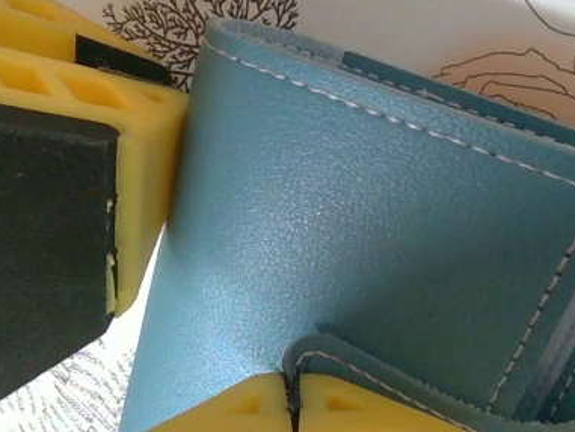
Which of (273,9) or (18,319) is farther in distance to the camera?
(273,9)

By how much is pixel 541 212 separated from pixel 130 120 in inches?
2.30

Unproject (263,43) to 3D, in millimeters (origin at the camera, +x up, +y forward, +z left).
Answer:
(26, 88, 4)

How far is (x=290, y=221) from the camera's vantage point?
9.0cm

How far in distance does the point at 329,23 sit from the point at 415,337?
2.23 inches

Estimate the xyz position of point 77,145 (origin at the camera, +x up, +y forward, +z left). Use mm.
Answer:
(9, 76, 27)

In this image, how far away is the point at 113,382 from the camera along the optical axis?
15.6 cm

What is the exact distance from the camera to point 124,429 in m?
0.129

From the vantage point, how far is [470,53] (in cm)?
9.5

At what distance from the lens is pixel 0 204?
0.243ft

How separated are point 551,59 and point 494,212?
0.030m

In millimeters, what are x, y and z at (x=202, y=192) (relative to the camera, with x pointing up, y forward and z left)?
(4, 98, 14)

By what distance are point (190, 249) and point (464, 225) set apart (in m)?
0.047

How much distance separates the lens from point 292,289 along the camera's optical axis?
0.306 ft

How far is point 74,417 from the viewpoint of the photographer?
16.8cm

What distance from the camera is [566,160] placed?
72 millimetres

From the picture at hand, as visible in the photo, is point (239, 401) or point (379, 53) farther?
point (379, 53)

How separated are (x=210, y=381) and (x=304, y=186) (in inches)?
1.66

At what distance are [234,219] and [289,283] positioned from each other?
0.044 feet

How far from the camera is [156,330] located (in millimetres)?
114

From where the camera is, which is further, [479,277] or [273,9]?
[273,9]
